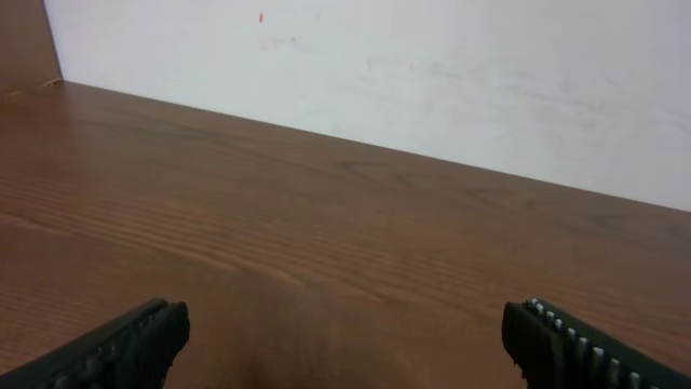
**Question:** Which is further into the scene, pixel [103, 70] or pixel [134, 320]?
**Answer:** pixel [103, 70]

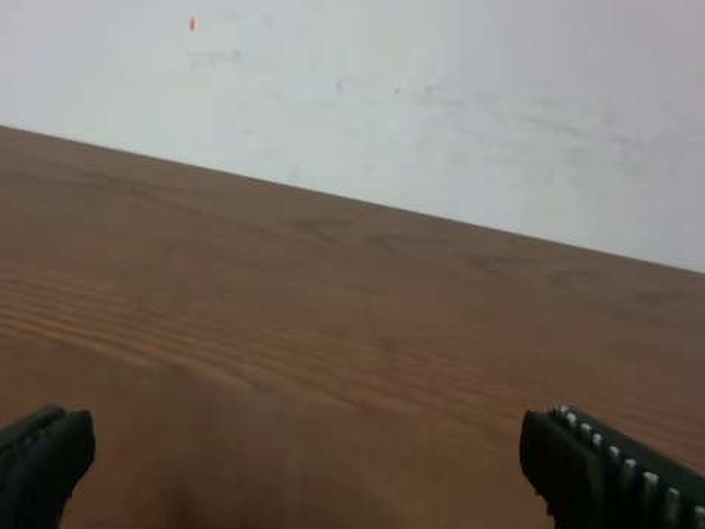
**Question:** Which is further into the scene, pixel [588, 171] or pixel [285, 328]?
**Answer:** pixel [588, 171]

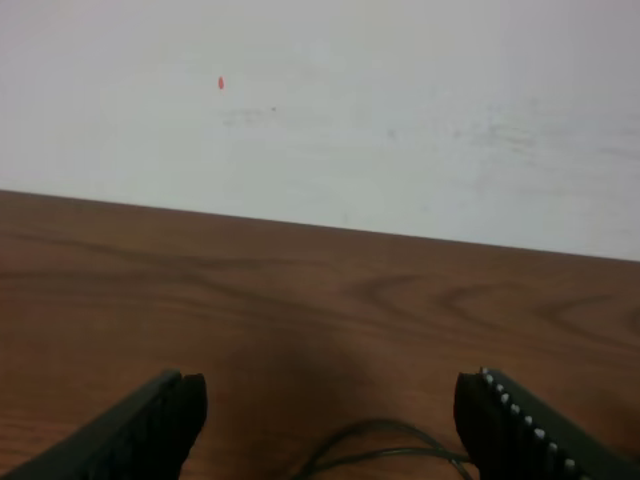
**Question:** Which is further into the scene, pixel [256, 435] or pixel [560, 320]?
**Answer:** pixel [560, 320]

